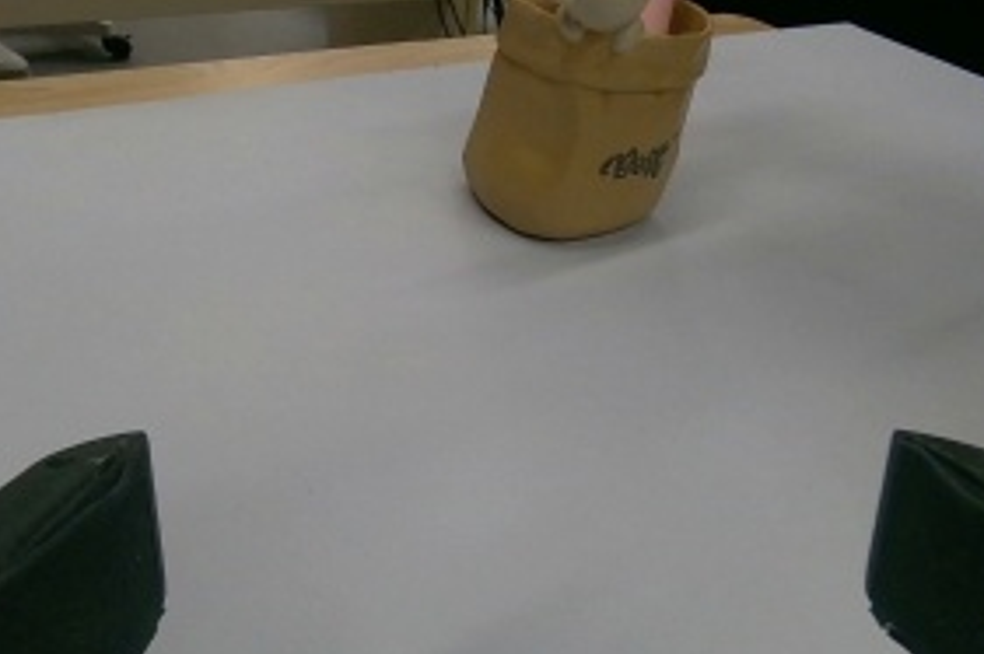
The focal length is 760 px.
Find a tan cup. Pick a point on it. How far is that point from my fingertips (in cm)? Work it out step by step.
Where the fingertips would meet: pixel (500, 467), depth ~ 11.4 cm
Tan cup: pixel (576, 131), depth ~ 26.8 cm
Ahead = object depth - fingertip depth = 26.8 - 11.4 = 15.4 cm
Right of the fingertips ~ 4.0 cm
Down from the fingertips ~ -10.9 cm
Total distance = sqrt(ahead**2 + right**2 + down**2) = sqrt(15.4**2 + 4.0**2 + (-10.9)**2) = 19.3 cm
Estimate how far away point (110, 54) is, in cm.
190.4
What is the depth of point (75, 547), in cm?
7.1
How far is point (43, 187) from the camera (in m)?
0.29
